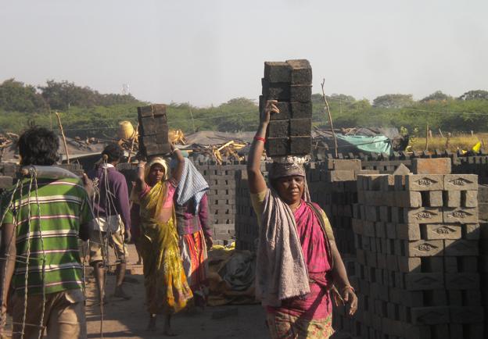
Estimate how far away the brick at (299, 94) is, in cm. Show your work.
Edge pixels: (289, 93), (311, 93)
Physical size ≈ 14.7 cm
Size in the image = 311 - 289 = 22 px
Focal length ≈ 850 px
Depth = focal length × physical size / size in the image = 850 × 14.7 / 22 = 568.0 cm
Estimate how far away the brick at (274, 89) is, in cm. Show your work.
Edge pixels: (261, 88), (289, 93)
Physical size ≈ 19.0 cm
Size in the image = √((289 - 261)² + (93 - 88)²) = 28 px
Depth = focal length × physical size / size in the image = 850 × 19.0 / 28 = 576.8 cm
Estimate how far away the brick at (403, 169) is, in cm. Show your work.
Edge pixels: (393, 172), (411, 172)
Physical size ≈ 17.8 cm
Size in the image = 411 - 393 = 18 px
Depth = focal length × physical size / size in the image = 850 × 17.8 / 18 = 840.6 cm
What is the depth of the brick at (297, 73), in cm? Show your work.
Edge pixels: (285, 61), (311, 83)
Physical size ≈ 23.0 cm
Size in the image = √((311 - 285)² + (83 - 61)²) = 34 px
Depth = focal length × physical size / size in the image = 850 × 23.0 / 34 = 575.0 cm
